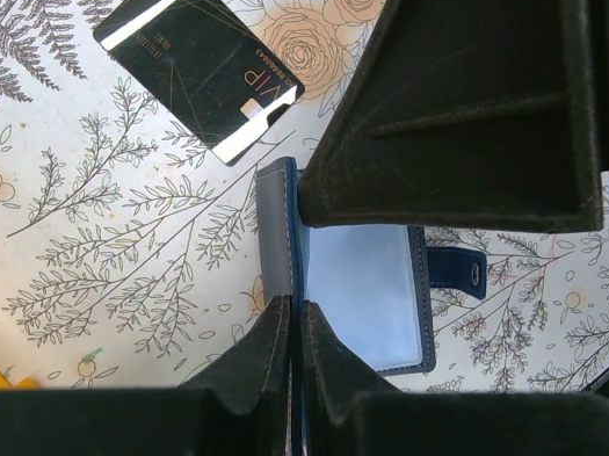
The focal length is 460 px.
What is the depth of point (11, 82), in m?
0.198
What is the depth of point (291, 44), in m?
0.216
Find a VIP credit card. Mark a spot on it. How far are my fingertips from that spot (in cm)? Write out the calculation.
Where the fingertips would meet: pixel (295, 311), depth ≈ 14.9 cm
VIP credit card: pixel (172, 34), depth ≈ 20.7 cm
Ahead = object depth - fingertip depth = 20.7 - 14.9 = 5.8 cm
Right of the fingertips ≈ -5.7 cm
Down from the fingertips ≈ -12.0 cm
Distance = √(ahead² + right² + down²) = √(5.8² + (-5.7)² + (-12.0)²) = 14.5 cm
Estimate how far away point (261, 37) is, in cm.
21.4
